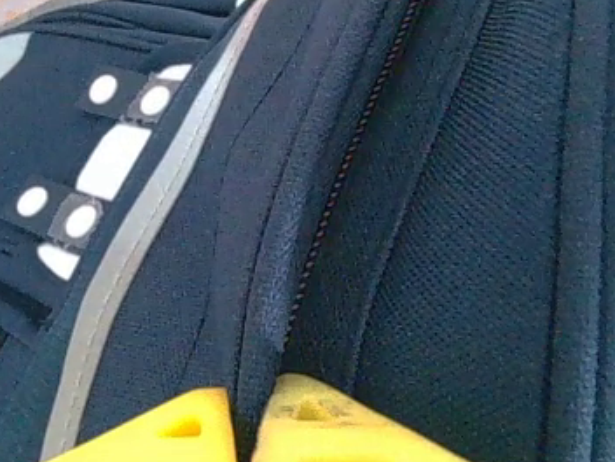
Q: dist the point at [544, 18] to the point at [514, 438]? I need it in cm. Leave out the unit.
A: 6.2
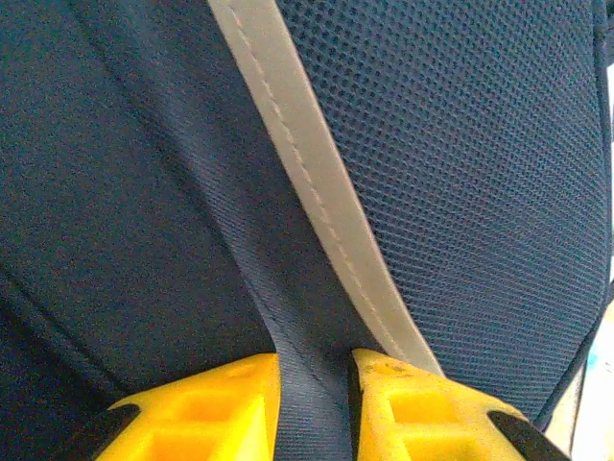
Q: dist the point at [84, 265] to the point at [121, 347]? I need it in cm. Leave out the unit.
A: 1.7
